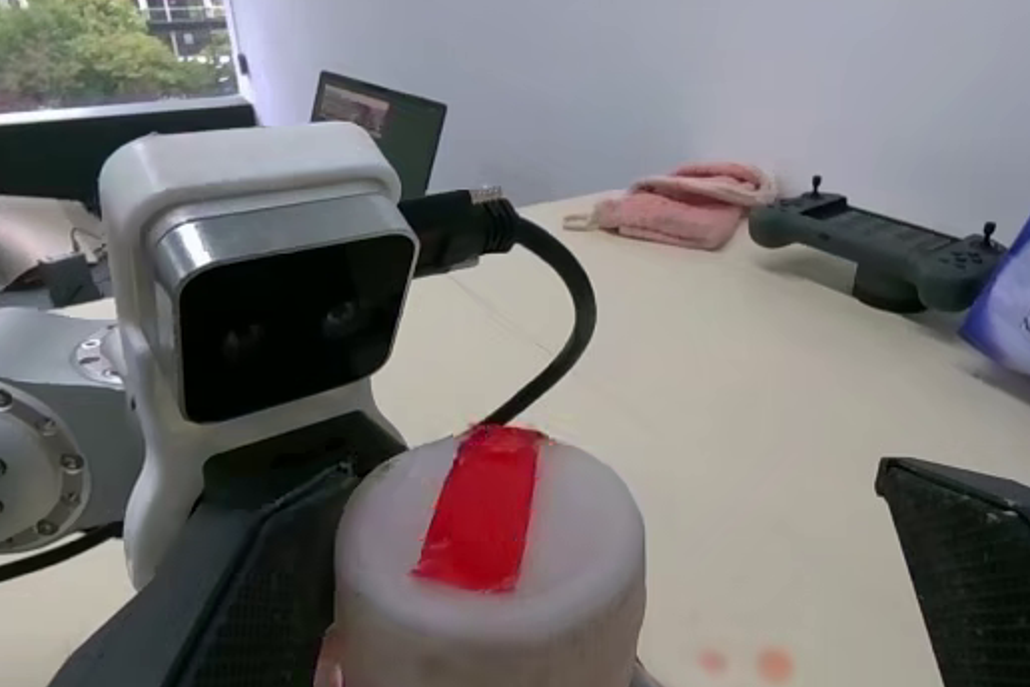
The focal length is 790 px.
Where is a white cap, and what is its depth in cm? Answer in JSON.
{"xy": [490, 678], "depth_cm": 8.9}
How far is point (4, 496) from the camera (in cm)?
21.6
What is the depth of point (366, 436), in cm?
17.0
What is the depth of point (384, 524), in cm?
8.8
